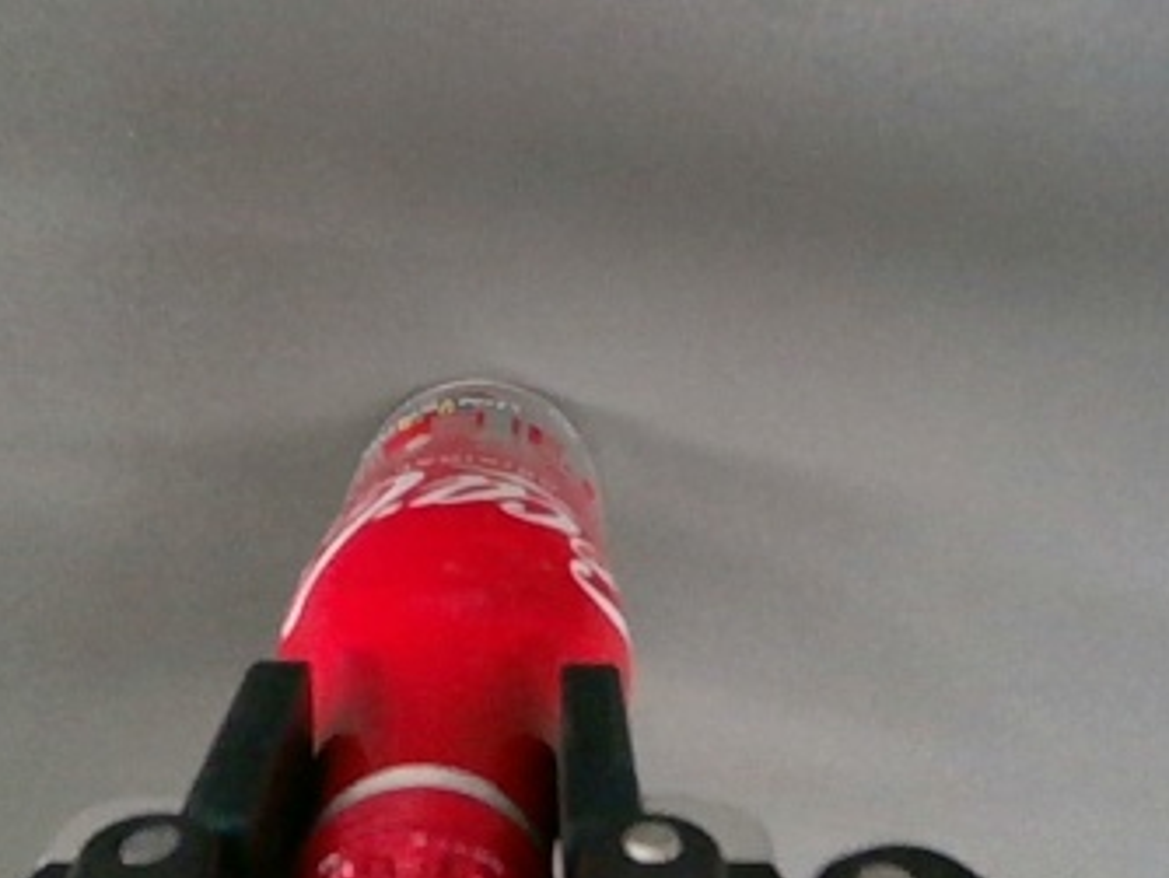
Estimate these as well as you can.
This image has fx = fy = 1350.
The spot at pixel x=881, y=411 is 0 mm above the work surface.
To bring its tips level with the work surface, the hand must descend 152 mm.
